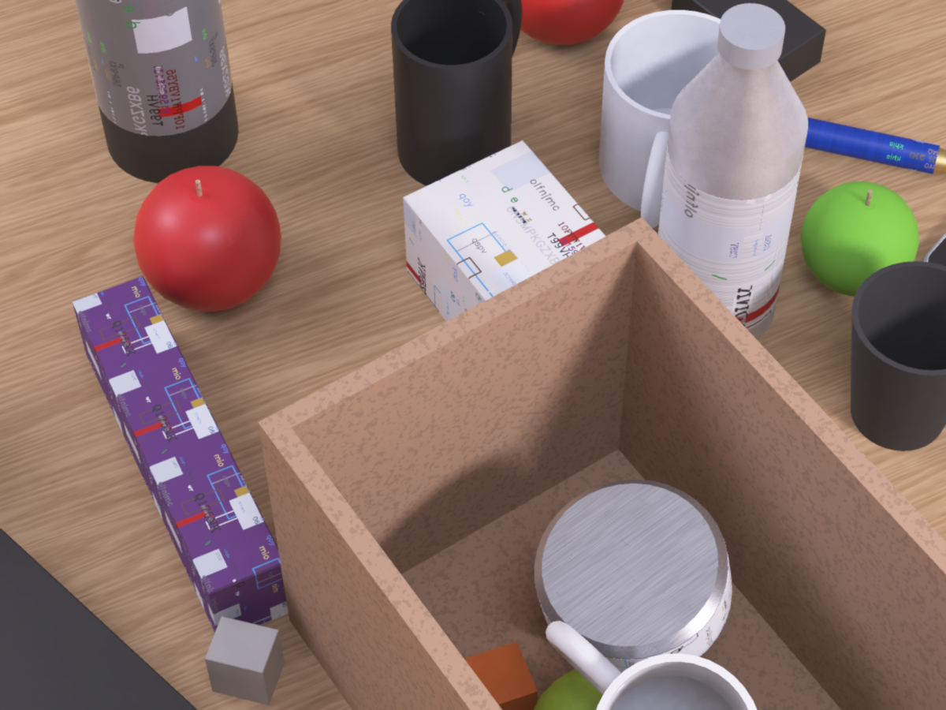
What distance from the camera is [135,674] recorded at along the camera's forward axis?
3.156ft

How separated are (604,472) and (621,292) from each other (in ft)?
0.444

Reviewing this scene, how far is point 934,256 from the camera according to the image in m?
1.130

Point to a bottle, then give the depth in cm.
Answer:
(736, 166), 98.6 cm

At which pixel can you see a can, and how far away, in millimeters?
(635, 572), 901 millimeters

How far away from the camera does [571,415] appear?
100.8 cm

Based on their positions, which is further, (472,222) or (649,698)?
(472,222)

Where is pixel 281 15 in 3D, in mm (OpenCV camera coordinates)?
(-116, -205, 1254)

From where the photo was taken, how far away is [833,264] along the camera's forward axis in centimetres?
109.1

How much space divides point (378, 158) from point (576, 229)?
0.164 m

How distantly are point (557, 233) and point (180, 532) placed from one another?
249 mm

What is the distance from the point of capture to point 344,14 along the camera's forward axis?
1254mm

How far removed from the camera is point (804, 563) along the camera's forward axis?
0.936 metres

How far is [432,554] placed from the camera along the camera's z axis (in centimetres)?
102.5

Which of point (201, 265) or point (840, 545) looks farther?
point (201, 265)

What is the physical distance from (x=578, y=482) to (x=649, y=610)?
0.550ft

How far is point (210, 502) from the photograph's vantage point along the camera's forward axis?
0.993m

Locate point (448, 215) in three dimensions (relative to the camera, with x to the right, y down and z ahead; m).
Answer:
(-0.013, -0.072, 1.078)

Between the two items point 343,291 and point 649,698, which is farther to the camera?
point 343,291
